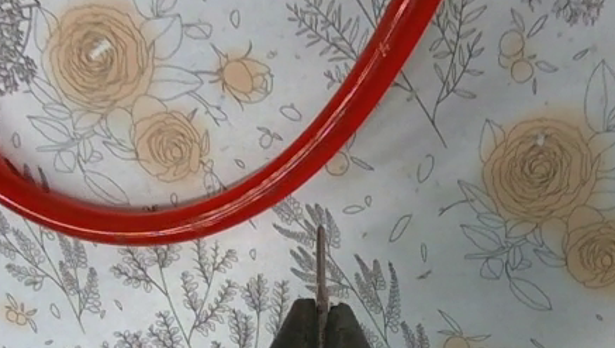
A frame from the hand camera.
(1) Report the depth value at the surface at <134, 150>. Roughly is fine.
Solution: 24cm
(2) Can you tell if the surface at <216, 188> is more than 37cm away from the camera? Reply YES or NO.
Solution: NO
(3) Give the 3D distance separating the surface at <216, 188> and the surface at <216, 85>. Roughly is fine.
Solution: 4cm
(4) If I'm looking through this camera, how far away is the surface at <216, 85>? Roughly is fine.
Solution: 23cm
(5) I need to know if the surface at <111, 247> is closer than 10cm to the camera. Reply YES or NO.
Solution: NO
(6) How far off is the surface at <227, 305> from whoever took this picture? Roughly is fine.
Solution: 24cm
